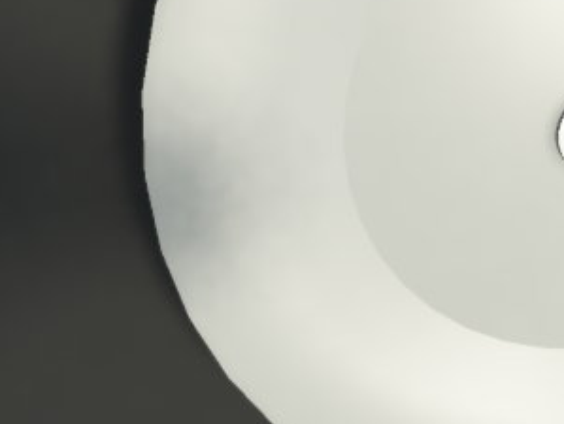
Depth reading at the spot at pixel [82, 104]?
19.6 cm

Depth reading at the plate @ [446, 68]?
19.0 cm

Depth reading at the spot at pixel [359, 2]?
18.2 cm

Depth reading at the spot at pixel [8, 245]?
21.0 cm

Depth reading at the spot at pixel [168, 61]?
17.2 cm

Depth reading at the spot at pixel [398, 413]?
21.7 cm

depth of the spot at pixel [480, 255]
21.0 cm

